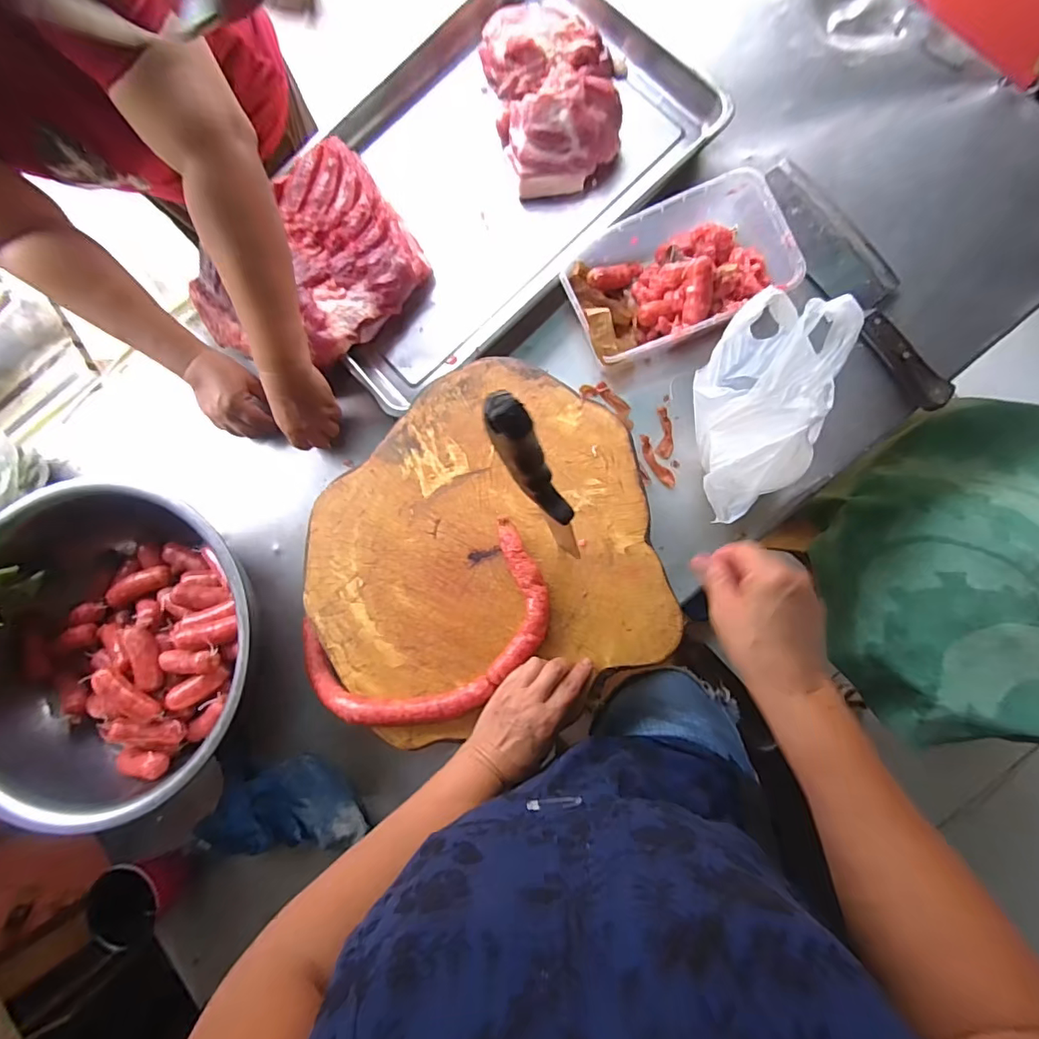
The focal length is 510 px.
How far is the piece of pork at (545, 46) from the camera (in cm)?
67.8
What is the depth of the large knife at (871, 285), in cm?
62.5
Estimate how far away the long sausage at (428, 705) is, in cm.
56.5
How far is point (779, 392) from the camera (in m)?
0.443
